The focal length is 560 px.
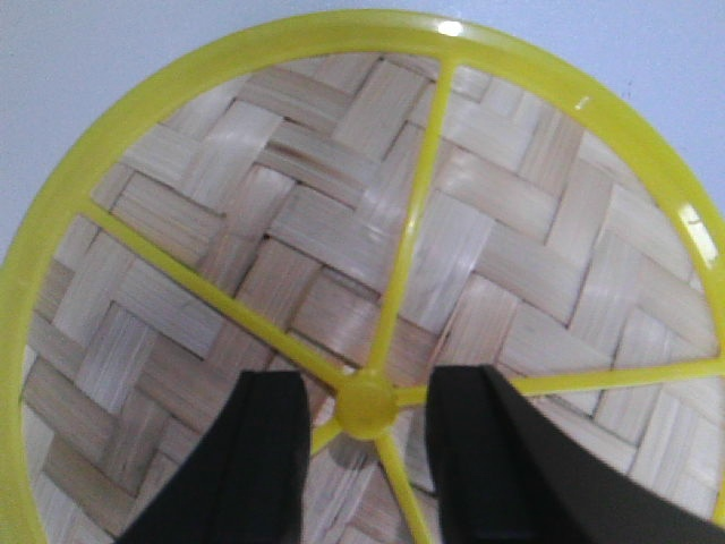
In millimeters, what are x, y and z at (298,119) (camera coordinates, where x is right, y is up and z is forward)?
(-17, 38, 153)

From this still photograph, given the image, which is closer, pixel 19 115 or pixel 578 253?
pixel 578 253

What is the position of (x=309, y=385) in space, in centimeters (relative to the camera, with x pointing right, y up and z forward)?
(-1.2, -3.0, 13.3)

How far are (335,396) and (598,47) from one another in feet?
0.896

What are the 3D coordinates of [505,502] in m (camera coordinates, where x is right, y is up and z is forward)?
(0.021, -0.034, 0.079)

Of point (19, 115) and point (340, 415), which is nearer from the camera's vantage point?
point (340, 415)

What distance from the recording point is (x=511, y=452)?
8.7 cm

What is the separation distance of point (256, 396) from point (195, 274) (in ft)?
0.169

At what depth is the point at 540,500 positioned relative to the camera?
76 millimetres

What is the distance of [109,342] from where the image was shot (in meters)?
0.143

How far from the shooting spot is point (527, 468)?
3.20 inches

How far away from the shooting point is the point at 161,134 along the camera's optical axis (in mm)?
156

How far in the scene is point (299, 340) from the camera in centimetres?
13.7

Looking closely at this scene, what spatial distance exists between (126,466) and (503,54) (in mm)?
148

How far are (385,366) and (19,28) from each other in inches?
12.22

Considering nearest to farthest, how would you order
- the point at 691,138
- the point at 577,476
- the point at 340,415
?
1. the point at 577,476
2. the point at 340,415
3. the point at 691,138

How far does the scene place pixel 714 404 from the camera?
0.150 m

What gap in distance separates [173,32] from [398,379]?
26.6 cm

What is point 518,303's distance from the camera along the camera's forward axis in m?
0.142

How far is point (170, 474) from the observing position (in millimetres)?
135

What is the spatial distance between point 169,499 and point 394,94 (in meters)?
0.117

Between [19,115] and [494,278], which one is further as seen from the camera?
[19,115]

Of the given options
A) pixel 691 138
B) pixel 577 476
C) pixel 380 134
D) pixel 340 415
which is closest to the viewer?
pixel 577 476
